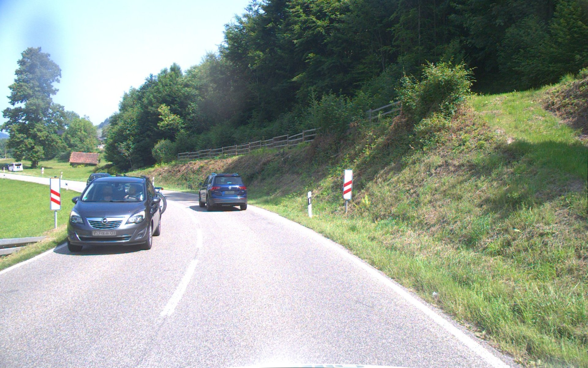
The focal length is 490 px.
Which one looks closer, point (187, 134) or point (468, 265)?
point (468, 265)

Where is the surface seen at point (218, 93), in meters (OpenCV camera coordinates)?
(-10.33, -10.66, 63.59)

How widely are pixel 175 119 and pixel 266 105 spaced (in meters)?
19.4

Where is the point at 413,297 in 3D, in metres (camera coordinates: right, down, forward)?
(1.52, 1.46, 6.53)

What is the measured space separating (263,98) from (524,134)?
41.2m

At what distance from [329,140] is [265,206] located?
216 inches

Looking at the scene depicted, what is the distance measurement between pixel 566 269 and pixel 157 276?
5878 millimetres

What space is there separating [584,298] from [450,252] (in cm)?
310

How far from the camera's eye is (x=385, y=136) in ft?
69.6

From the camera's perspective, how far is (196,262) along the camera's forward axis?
9508 millimetres

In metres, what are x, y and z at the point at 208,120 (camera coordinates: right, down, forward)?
(-11.70, -7.53, 64.19)

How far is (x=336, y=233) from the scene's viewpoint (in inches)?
508

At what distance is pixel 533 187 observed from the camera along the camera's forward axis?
801 cm

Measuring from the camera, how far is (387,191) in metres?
14.5

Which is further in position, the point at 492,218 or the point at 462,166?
the point at 462,166

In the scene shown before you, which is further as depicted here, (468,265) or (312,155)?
(312,155)

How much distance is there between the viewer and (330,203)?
20.0 metres

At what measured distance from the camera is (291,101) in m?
51.5

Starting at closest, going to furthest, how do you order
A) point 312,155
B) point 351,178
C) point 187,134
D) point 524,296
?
point 524,296, point 351,178, point 312,155, point 187,134

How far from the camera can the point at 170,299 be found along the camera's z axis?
21.2ft

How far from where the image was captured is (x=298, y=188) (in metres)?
26.7

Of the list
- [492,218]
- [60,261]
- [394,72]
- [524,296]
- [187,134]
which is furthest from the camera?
[187,134]

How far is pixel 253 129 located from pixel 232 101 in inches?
709
